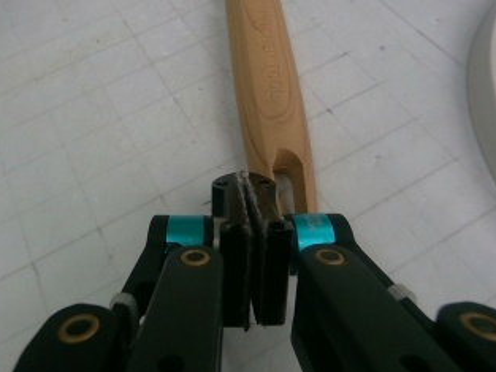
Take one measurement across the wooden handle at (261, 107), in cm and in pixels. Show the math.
Real size ≈ 2.0 cm
Endpoints: (240, 111), (301, 101)
Apparent size = √((301 - 240)² + (111 - 101)²) = 62 px
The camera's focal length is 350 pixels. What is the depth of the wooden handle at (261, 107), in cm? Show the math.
Distance from the camera = focal length · real size / apparent size = 350 · 2.0 / 62 = 11.3 cm
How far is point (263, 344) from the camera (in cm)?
9.8
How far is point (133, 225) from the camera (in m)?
0.117
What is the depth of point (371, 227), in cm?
11.0
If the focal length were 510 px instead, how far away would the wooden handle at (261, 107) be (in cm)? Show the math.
Distance from the camera = focal length · real size / apparent size = 510 · 2.0 / 62 = 16.5 cm
